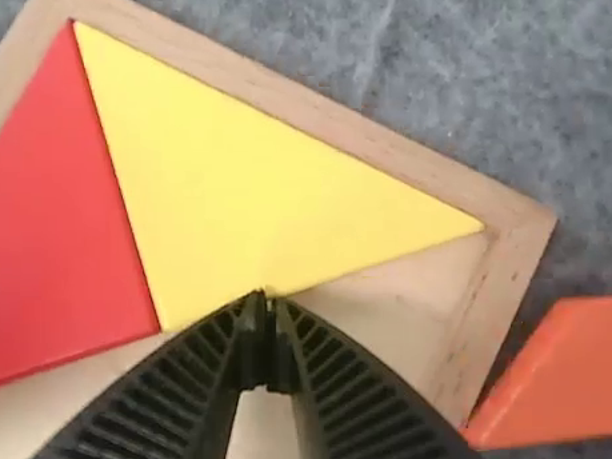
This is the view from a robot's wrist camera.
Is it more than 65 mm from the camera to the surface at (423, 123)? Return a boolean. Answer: True
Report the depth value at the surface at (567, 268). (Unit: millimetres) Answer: The surface at (567, 268) sits about 132 mm away.
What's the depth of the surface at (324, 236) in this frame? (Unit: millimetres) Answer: The camera is 129 mm from the surface at (324, 236).
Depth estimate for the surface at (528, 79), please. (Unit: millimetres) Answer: That's 135 mm.
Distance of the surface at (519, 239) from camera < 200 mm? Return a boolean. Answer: True
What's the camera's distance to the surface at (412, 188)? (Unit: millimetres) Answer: Roughly 129 mm.
